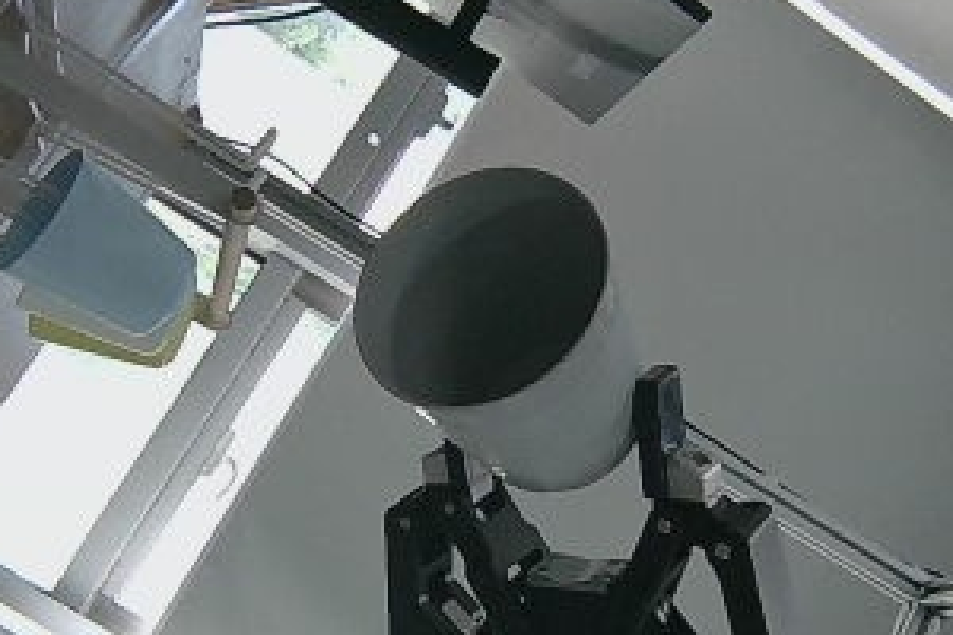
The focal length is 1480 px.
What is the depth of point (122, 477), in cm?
276.9
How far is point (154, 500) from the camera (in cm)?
275.0
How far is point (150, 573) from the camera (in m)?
2.758
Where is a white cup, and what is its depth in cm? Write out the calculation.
Location: (490, 322)
Edges: (450, 183), (539, 488)
Span in pixels = √((539 - 450)² + (488 - 183)²) = 318 px
Physical span ≈ 11.0 cm
Distance = focal length × physical span / span in pixels = 1480 × 11.0 / 318 = 51.2 cm
